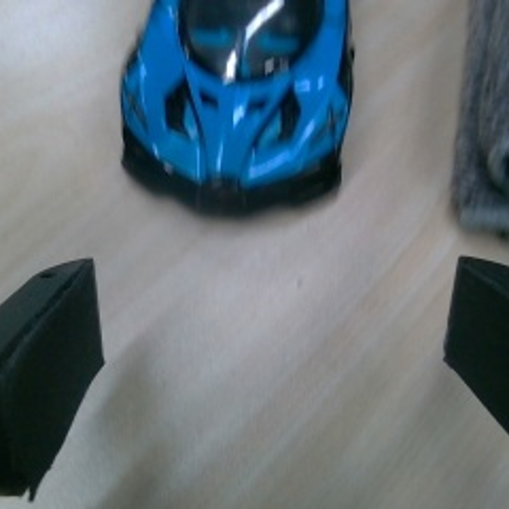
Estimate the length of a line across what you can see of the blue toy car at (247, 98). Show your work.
Real span: about 6.8 cm
Edges: (121, 98), (350, 98)
Span in the image = 350 - 121 = 229 px
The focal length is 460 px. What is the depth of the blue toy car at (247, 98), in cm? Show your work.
Depth = focal length * real span / span in the image = 460 * 6.8 / 229 = 13.7 cm
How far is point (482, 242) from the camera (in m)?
0.139
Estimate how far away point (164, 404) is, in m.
0.118
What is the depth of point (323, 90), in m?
0.134
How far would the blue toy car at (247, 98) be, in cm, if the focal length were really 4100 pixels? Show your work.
Depth = focal length * real span / span in the image = 4100 * 6.8 / 229 = 121.7 cm
